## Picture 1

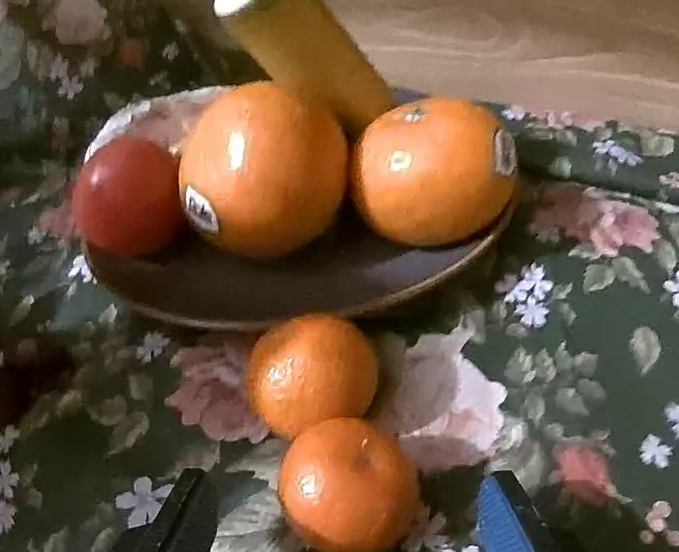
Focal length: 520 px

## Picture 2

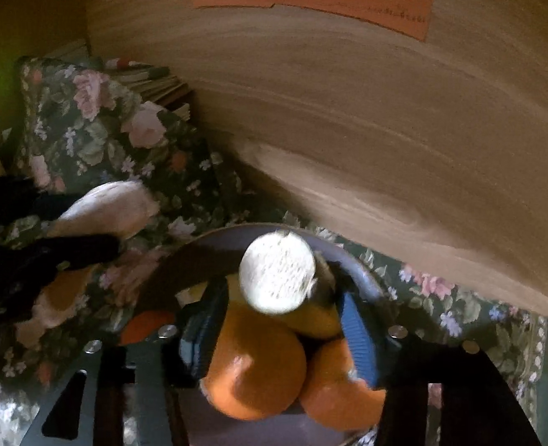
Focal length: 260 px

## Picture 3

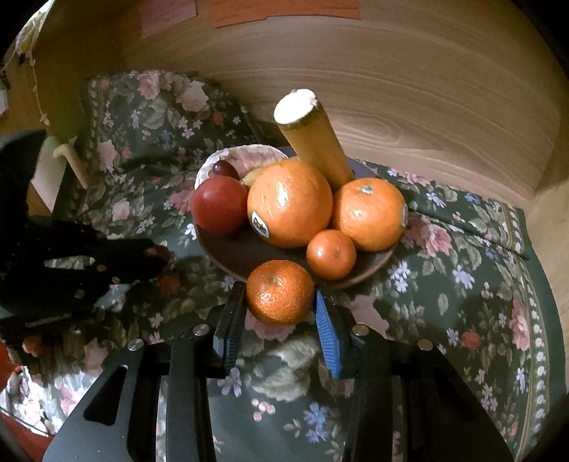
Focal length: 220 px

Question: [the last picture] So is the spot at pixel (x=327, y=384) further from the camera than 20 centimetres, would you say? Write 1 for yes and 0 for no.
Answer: 0

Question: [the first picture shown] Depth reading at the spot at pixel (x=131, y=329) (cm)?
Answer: 19.2

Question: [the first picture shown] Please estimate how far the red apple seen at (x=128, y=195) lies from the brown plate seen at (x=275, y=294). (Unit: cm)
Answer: 6.7

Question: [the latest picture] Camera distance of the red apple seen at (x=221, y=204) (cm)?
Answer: 15.7

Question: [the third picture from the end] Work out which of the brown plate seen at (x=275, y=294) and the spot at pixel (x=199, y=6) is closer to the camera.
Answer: brown plate seen at (x=275, y=294)

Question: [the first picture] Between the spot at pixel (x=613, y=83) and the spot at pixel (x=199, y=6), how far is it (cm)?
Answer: 28.2

